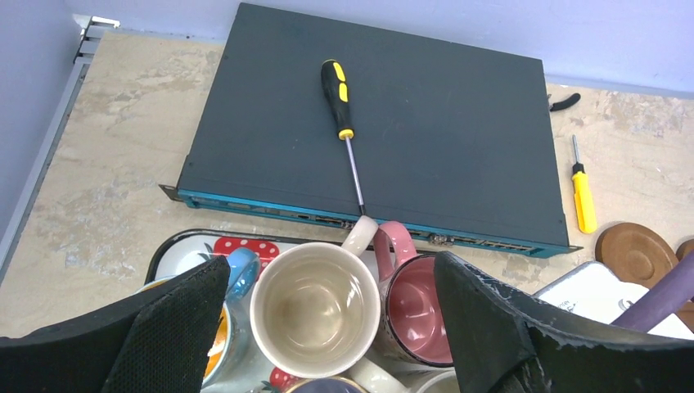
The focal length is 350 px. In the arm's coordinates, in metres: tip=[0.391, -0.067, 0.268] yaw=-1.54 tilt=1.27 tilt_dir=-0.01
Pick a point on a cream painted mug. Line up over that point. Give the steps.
Cream painted mug: at (314, 298)
Where the gripper would land: (313, 321)
Offset right in the picture ≈ 0.000 m
Offset up in the picture ≈ 0.023 m
Picture right, in the arm's axes = (cos(yaw), sin(yaw)) = (cos(-1.54), sin(-1.54)) = (0.031, -1.000)
Picture up, in the arm's axes = (-sin(yaw), cos(yaw)) = (1.000, 0.031)
Move = offset right × picture right + offset up × picture up = 0.000 × (0.031, -1.000) + 0.023 × (1.000, 0.031) = (0.023, 0.001) m
Goal = tip + move = (0.391, -0.067) + (0.023, 0.001) = (0.414, -0.066) m
Length of the move = √(0.023² + 0.001²) = 0.023 m
Lined up to begin with (within 0.02 m)? 0.023 ≥ 0.02, so no
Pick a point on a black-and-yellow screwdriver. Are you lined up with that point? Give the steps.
Black-and-yellow screwdriver: at (333, 81)
Where the gripper would land: (313, 321)
Offset right in the picture ≈ 0.009 m
Offset up in the picture ≈ 0.262 m
Picture right, in the arm's axes = (cos(yaw), sin(yaw)) = (cos(-1.54), sin(-1.54)) = (0.031, -1.000)
Picture up, in the arm's axes = (-sin(yaw), cos(yaw)) = (1.000, 0.031)
Move = offset right × picture right + offset up × picture up = 0.009 × (0.031, -1.000) + 0.262 × (1.000, 0.031) = (0.262, -0.001) m
Goal = tip + move = (0.391, -0.067) + (0.262, -0.001) = (0.653, -0.068) m
Length of the move = √(0.262² + (-0.001)²) = 0.262 m
Lined up (within 0.02 m)? 0.262 ≥ 0.02, so no
